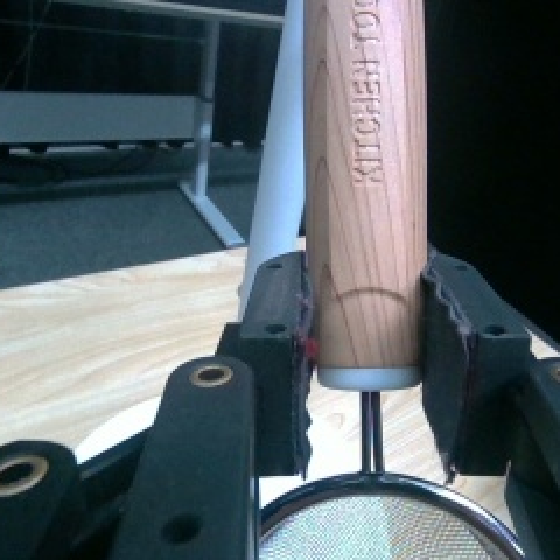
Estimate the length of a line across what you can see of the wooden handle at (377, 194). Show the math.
Real size ≈ 2.3 cm
Edge pixels: (306, 194), (423, 194)
Apparent size = 423 - 306 = 117 px
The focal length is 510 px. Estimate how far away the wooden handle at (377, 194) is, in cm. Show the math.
Depth = focal length * real size / apparent size = 510 * 2.3 / 117 = 10.0 cm
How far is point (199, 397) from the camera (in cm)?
6.7
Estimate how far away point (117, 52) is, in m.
1.704
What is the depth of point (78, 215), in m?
1.703
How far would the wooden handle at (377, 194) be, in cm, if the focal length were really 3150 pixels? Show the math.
Depth = focal length * real size / apparent size = 3150 * 2.3 / 117 = 61.9 cm
